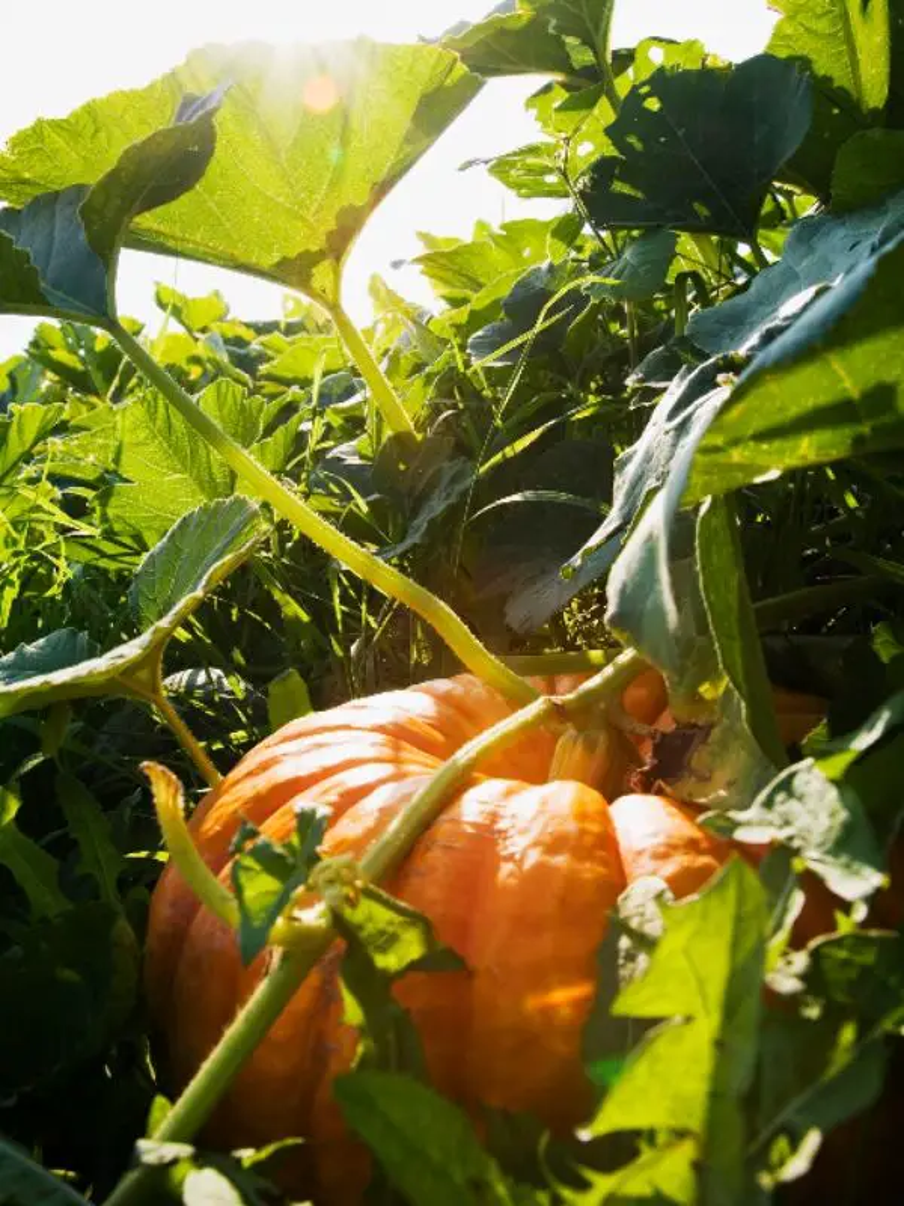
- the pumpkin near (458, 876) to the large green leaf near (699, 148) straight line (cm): 48
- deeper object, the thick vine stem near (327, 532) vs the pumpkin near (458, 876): thick vine stem
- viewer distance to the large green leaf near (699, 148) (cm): 121
